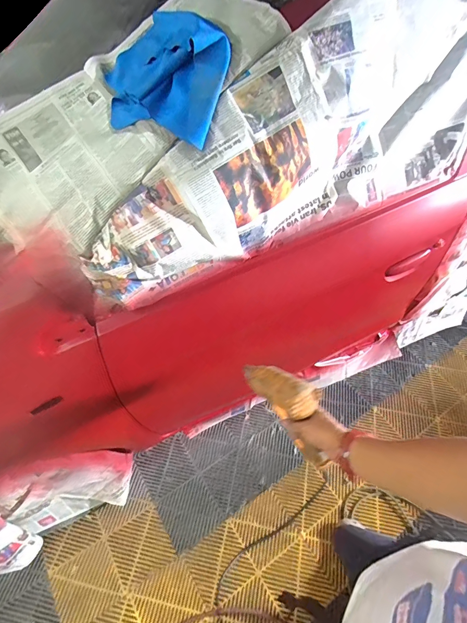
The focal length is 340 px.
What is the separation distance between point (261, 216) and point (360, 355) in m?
0.984

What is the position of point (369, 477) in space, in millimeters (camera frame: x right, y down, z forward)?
(209, 254, 524)

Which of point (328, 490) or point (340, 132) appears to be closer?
point (340, 132)

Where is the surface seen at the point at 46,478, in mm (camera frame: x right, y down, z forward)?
(-523, 466, 966)

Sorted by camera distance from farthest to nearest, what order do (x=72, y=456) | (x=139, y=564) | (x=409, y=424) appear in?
(x=409, y=424), (x=139, y=564), (x=72, y=456)

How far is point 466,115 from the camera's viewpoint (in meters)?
0.779

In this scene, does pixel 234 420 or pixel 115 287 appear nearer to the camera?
pixel 115 287

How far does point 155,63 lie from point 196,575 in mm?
1490

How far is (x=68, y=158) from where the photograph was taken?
0.648m

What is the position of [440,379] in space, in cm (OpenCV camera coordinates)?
(98.8, 32.5, 162.4)

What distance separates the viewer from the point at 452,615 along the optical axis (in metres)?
0.301

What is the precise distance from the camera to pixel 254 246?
2.499ft

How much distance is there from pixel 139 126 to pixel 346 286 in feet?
2.802

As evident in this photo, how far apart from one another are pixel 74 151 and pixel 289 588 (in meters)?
1.441

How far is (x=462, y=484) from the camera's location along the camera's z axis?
16.20 inches

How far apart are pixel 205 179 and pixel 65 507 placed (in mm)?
1198

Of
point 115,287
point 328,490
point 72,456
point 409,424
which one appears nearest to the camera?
point 115,287

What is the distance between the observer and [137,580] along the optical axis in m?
1.191

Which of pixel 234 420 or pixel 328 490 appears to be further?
pixel 234 420

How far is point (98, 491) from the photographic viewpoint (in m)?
1.173

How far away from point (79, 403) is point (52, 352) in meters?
0.162

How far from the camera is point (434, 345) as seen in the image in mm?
1733

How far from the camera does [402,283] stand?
1.210 metres
